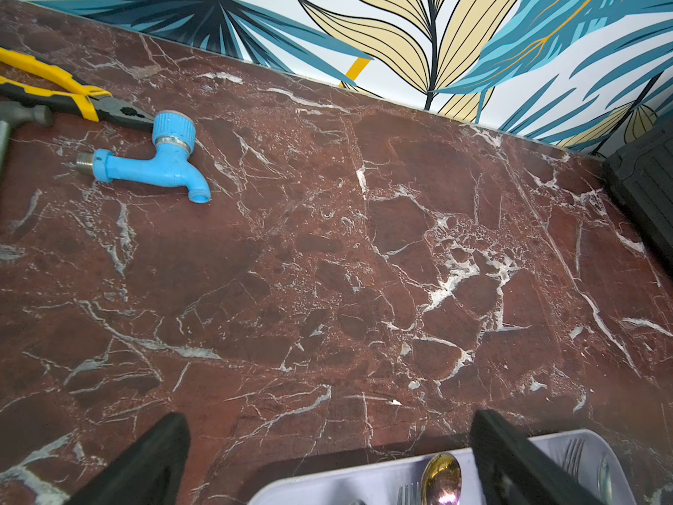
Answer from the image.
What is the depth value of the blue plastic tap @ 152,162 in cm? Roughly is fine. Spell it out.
Twenty-seven centimetres.
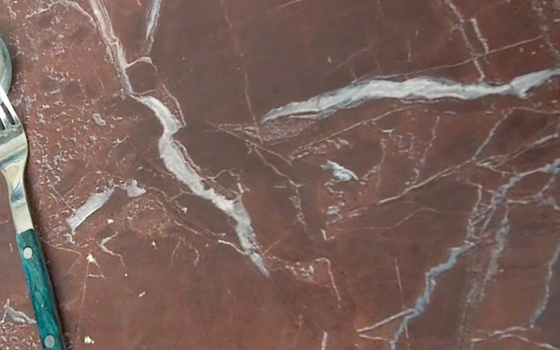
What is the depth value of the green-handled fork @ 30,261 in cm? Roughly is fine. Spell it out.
Twenty-three centimetres.
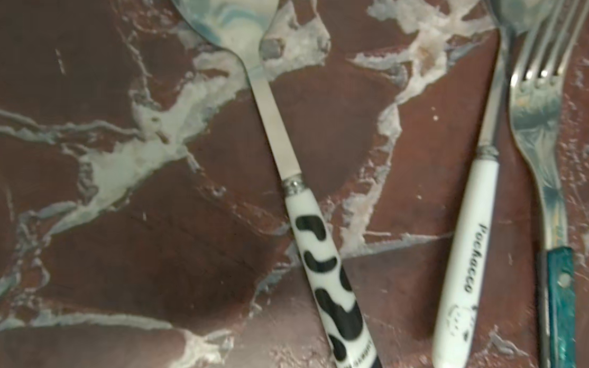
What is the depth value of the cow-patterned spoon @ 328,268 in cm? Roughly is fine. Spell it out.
Twelve centimetres.
